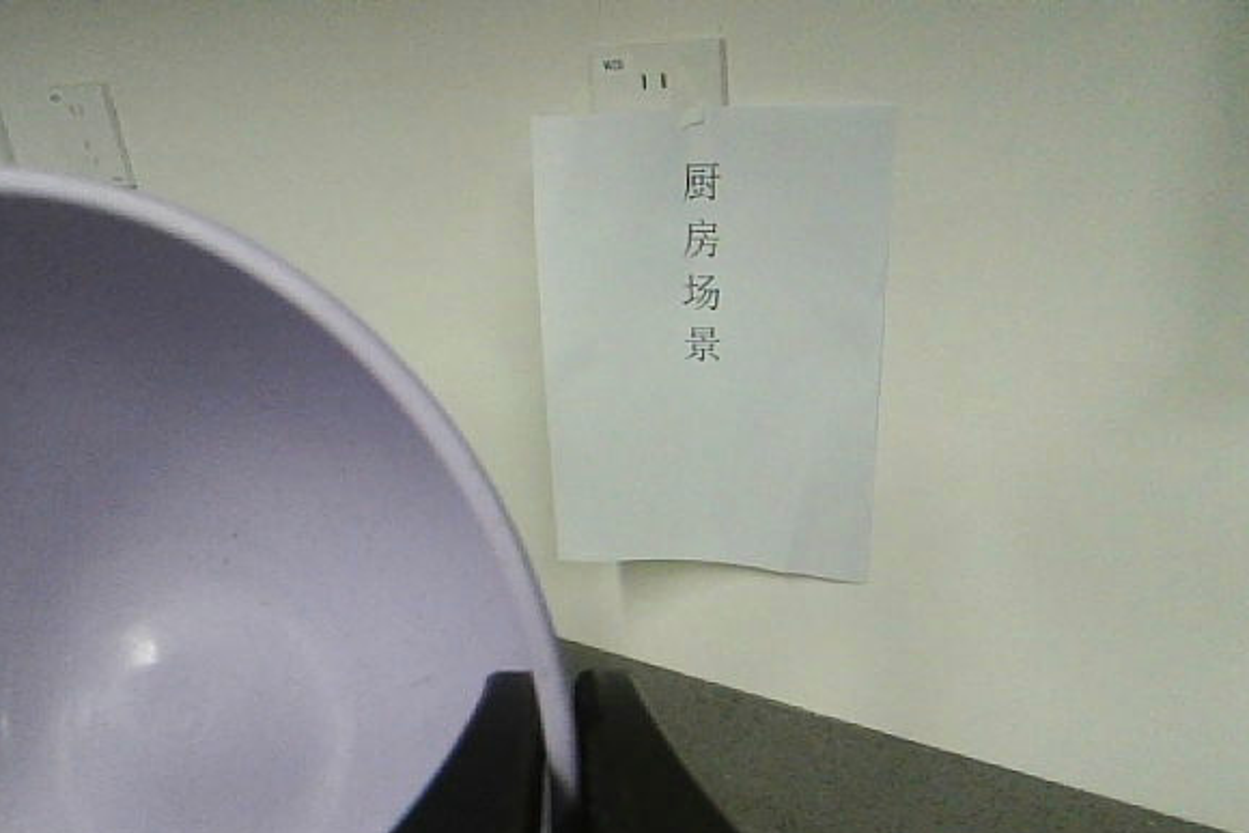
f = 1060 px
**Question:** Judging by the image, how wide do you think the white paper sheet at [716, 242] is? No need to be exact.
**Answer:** 0.21 metres

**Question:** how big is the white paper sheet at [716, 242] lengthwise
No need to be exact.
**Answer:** 0.29 metres

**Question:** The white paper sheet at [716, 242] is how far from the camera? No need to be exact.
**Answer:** 0.63 metres

